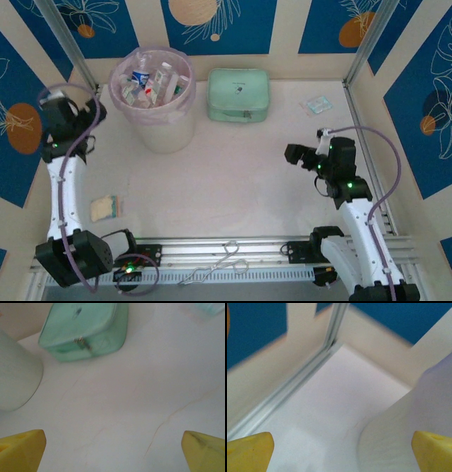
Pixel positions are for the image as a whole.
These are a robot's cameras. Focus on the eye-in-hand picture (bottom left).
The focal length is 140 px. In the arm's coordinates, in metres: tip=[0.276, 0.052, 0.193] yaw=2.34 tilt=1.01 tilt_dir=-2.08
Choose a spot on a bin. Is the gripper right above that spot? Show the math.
Bin: pixel (15, 377)
Spot straight below the gripper: (155, 450)
Error right in the picture ≈ -0.351 m
Error up in the picture ≈ 0.191 m
Picture right, in the arm's axes = (cos(yaw), sin(yaw)) = (cos(2.34), sin(2.34)) = (-0.696, 0.718)
Picture up, in the arm's axes = (-sin(yaw), cos(yaw)) = (-0.718, -0.696)
Move = error right * picture right + error up * picture up = -0.351 * (-0.696, 0.718) + 0.191 * (-0.718, -0.696) = (0.107, -0.385) m
New position = tip + move = (0.276, 0.052) + (0.107, -0.385) = (0.383, -0.333) m
Distance to move = sqrt(0.107^2 + (-0.385)^2) = 0.400 m
Lined up (within 0.02 m)? 0.400 >= 0.02, so no
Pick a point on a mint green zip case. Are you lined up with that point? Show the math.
Mint green zip case: pixel (88, 324)
Spot straight below the gripper: (155, 450)
Error right in the picture ≈ -0.111 m
Error up in the picture ≈ 0.282 m
Picture right, in the arm's axes = (cos(yaw), sin(yaw)) = (cos(2.34), sin(2.34)) = (-0.696, 0.718)
Picture up, in the arm's axes = (-sin(yaw), cos(yaw)) = (-0.718, -0.696)
Move = error right * picture right + error up * picture up = -0.111 * (-0.696, 0.718) + 0.282 * (-0.718, -0.696) = (-0.125, -0.276) m
New position = tip + move = (0.276, 0.052) + (-0.125, -0.276) = (0.151, -0.224) m
Distance to move = sqrt((-0.125)^2 + (-0.276)^2) = 0.303 m
Lined up (within 0.02 m)? 0.303 >= 0.02, so no
